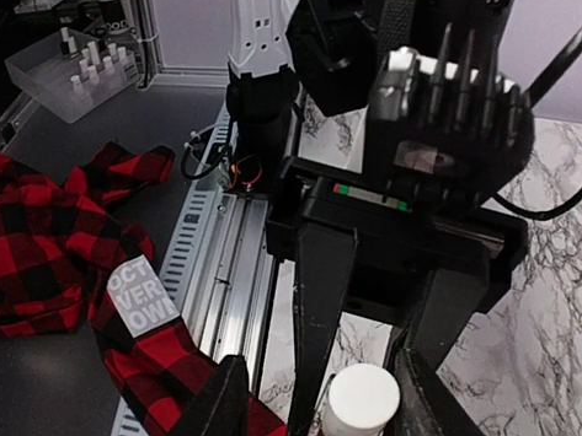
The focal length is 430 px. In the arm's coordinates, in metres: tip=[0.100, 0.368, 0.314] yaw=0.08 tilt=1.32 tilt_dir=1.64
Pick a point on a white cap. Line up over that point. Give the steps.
White cap: pixel (364, 396)
Where the gripper would land: (315, 405)
Gap right in the picture ~ 0.009 m
Gap up in the picture ~ -0.010 m (measured in the arm's xy plane; from this camera angle, the point appears above the landing spot)
Picture right, in the arm's axes = (cos(yaw), sin(yaw)) = (cos(0.08), sin(0.08)) = (0.997, 0.080)
Picture up, in the arm's axes = (-sin(yaw), cos(yaw)) = (-0.080, 0.997)
Move = gap right * picture right + gap up * picture up = 0.009 * (0.997, 0.080) + (-0.010) * (-0.080, 0.997) = (0.010, -0.009) m
Target = tip + move = (0.100, 0.368) + (0.010, -0.009) = (0.110, 0.359) m
Length of the move = sqrt(0.010**2 + (-0.009)**2) = 0.013 m
Lined up before moving (within 0.02 m)? 0.013 < 0.02, so yes
